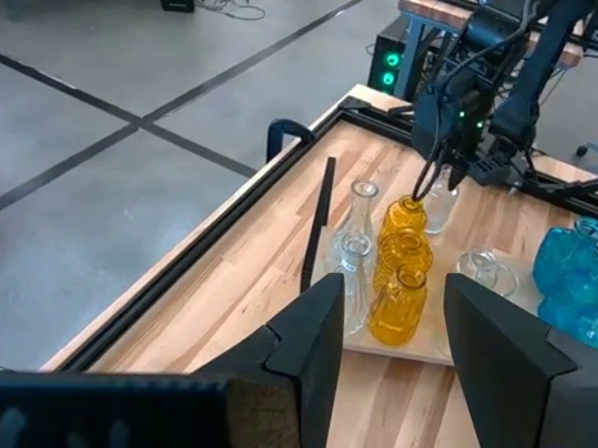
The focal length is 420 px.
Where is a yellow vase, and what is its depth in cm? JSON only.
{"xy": [401, 299], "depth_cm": 49.0}
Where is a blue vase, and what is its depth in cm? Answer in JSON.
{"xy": [570, 250], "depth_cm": 58.4}
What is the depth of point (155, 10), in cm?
316.2
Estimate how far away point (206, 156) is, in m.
2.114
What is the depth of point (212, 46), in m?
2.951
